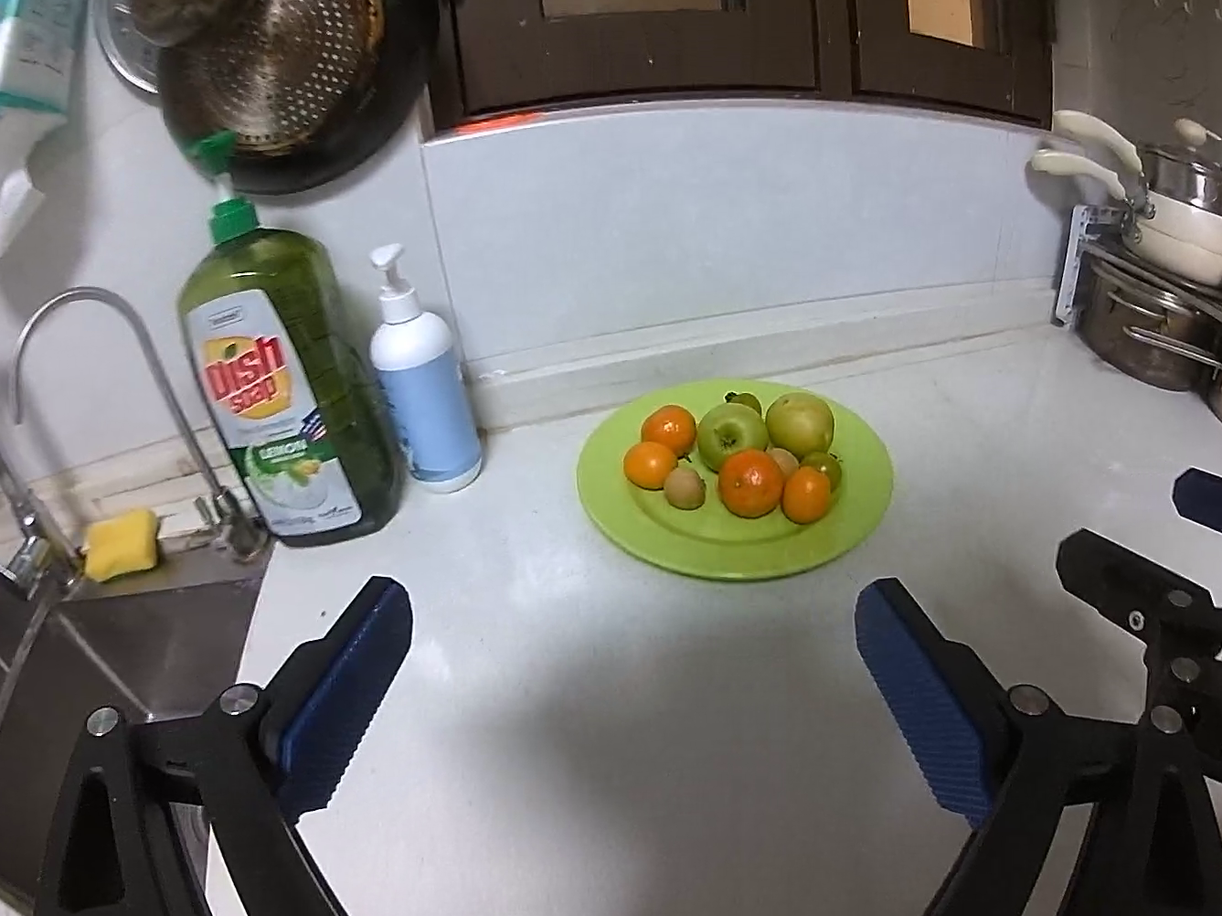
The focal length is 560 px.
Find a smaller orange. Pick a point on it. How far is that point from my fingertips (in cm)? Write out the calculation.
Where the fingertips would meet: pixel (632, 572), depth ≈ 13.1 cm
Smaller orange: pixel (810, 491), depth ≈ 33.2 cm
Ahead = object depth - fingertip depth = 33.2 - 13.1 = 20.1 cm
Right of the fingertips ≈ 10.9 cm
Down from the fingertips ≈ 0.6 cm
Straight-line distance = sqrt(ahead^2 + right^2 + down^2) = sqrt(20.1^2 + 10.9^2 + 0.6^2) = 22.9 cm
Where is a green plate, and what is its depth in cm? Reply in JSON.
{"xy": [713, 545], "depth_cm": 33.0}
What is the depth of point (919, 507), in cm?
35.2
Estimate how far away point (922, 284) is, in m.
0.532
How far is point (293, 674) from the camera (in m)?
0.074
